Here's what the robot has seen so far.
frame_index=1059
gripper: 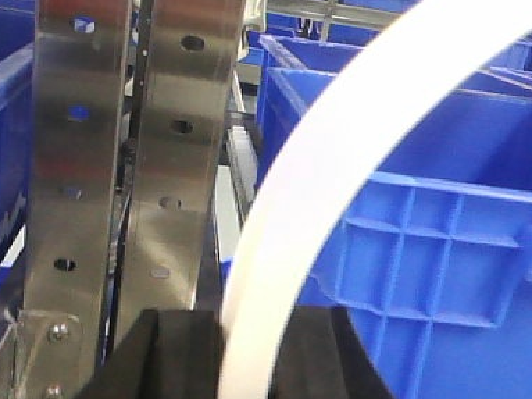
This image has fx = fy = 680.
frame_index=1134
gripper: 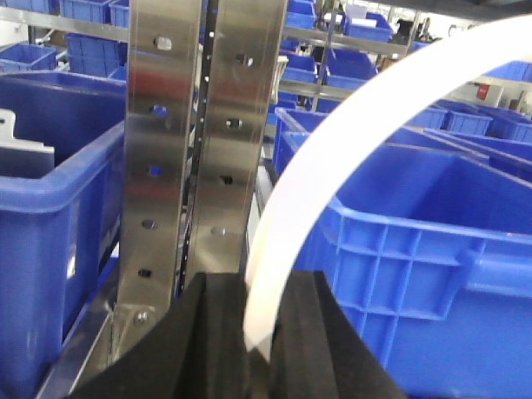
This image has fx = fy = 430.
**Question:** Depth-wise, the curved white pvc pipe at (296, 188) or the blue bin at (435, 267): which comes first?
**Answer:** The curved white pvc pipe

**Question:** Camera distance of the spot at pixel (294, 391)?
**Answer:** 74mm

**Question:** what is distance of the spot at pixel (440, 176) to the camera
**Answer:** 761mm

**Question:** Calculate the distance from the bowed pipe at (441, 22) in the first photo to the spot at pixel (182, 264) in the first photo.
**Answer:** 320mm

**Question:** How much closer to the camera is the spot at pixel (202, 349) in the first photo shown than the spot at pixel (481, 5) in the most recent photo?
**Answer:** 920mm

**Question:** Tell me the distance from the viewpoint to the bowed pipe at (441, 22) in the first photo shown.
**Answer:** 96mm

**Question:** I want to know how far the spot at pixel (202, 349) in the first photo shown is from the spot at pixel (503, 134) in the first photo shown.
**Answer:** 754mm

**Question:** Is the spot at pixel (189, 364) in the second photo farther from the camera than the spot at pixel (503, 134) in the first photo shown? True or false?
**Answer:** False

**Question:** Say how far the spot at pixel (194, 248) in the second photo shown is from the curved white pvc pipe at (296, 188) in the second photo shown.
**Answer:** 278mm

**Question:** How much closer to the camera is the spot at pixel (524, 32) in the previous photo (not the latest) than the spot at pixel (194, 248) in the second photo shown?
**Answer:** 273mm

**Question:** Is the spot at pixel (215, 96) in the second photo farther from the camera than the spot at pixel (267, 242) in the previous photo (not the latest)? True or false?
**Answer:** True

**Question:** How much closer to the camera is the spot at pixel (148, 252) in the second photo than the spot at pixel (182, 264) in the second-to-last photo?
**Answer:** 63mm

